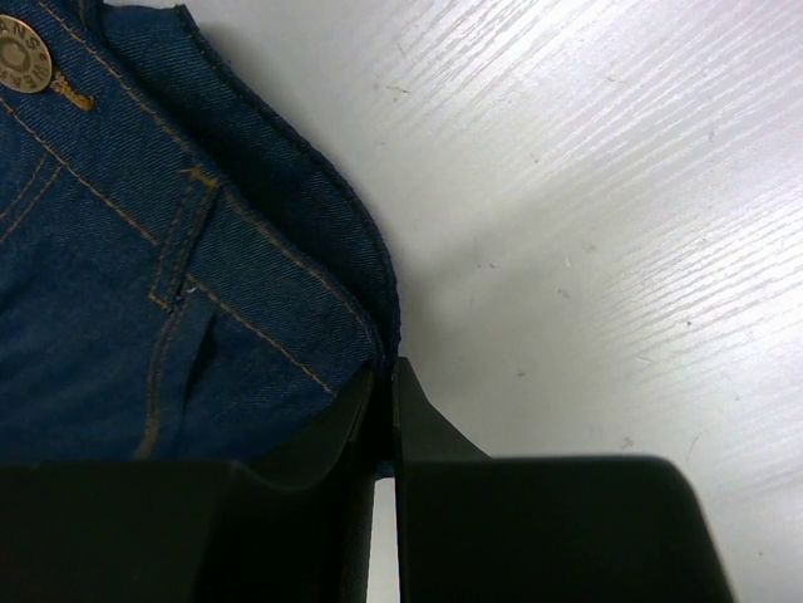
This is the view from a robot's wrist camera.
(1) Looking at this shot, are the fingertips on the left side of the jeans near [152, 251]?
[A] Yes [B] No
Solution: B
(2) quick check: gripper to the left of the brass button near [23, 60]?
[A] Yes [B] No
Solution: B
(3) Will moving the gripper forward by 3 cm overshoot the jeans near [152, 251] at the fingertips?
[A] No [B] Yes
Solution: A
(4) Does 20 cm of forward motion overshoot the brass button near [23, 60], in terms of where the gripper's fingertips end up?
[A] No [B] Yes
Solution: B
